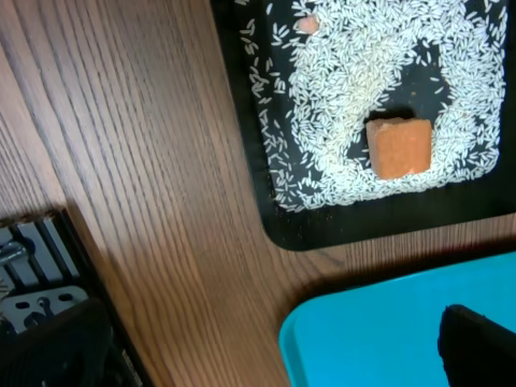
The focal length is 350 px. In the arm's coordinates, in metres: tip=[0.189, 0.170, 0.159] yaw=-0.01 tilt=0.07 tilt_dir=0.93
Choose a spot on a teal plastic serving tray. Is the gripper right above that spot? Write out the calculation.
Teal plastic serving tray: pixel (358, 334)
Where the gripper would land: (264, 151)
Gap right in the image ≈ 0.086 m
Gap up in the image ≈ -0.176 m
Image right, in the arm's axes = (cos(yaw), sin(yaw)) = (cos(-0.01), sin(-0.01)) = (1.000, -0.010)
Image up, in the arm's axes = (-sin(yaw), cos(yaw)) = (0.010, 1.000)
Move = gap right × image right + gap up × image up = 0.086 × (1.000, -0.010) + (-0.176) × (0.010, 1.000) = (0.084, -0.177) m
New position = tip + move = (0.189, 0.170) + (0.084, -0.177) = (0.273, -0.007) m
Distance to move = √(0.084² + (-0.177)²) = 0.196 m
Lined up (within 0.02 m)? 0.196 ≥ 0.02, so no
